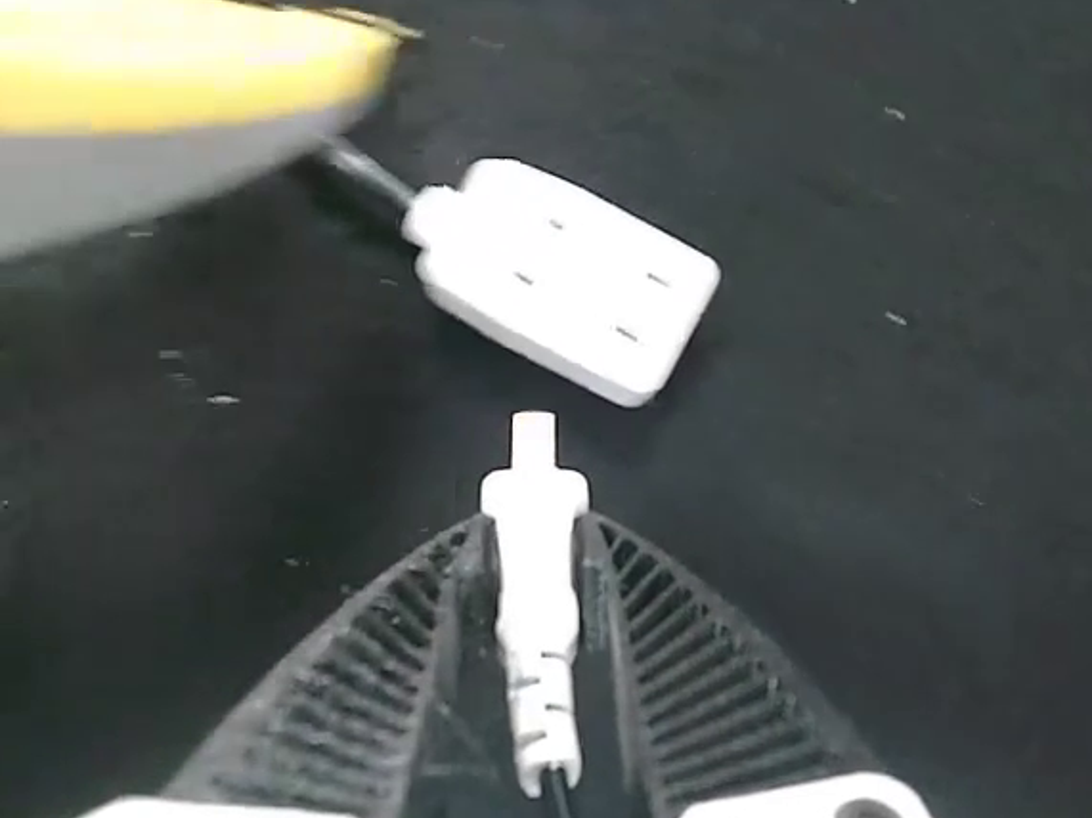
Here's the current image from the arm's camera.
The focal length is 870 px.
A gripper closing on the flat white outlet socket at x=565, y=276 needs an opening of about 3.1 centimeters.
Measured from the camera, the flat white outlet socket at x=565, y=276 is 15.5 centimeters away.
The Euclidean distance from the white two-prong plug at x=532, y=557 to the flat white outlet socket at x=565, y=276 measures 5.5 centimeters.
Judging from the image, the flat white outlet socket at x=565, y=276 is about 5.8 centimeters long.
